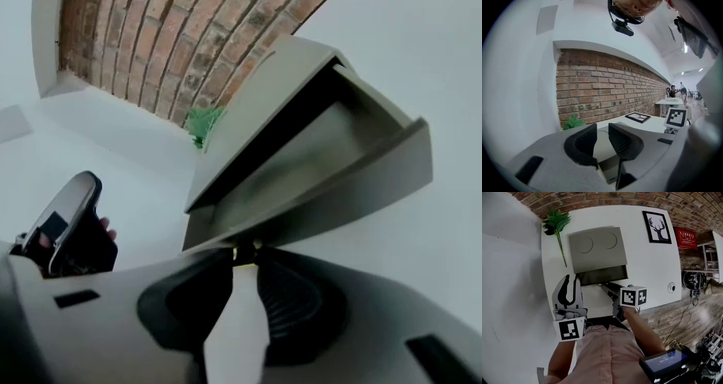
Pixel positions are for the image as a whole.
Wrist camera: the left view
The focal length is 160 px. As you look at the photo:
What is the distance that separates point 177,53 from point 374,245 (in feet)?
1.71

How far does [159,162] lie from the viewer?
45.2 centimetres

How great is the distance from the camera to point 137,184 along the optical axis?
0.42 m

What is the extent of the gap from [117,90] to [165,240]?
0.54 m

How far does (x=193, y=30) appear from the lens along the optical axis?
252 millimetres

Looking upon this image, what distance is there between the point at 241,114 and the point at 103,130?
0.50 m

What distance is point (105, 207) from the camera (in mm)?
363

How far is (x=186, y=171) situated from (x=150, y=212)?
17.1 centimetres

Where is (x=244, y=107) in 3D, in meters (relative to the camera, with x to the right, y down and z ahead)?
(0.003, -0.091, 0.152)

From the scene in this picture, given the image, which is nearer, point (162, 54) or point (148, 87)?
point (162, 54)

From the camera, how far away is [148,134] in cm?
45.5

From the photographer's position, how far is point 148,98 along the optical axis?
1.379ft

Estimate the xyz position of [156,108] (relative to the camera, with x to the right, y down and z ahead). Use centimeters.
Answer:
(-29.8, -28.2, 45.5)

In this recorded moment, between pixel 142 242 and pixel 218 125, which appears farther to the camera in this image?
pixel 142 242

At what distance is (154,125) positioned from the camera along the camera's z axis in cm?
47.4

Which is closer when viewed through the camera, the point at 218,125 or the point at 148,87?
the point at 218,125

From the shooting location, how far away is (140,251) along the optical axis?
40.7 cm

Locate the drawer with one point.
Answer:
(322,167)
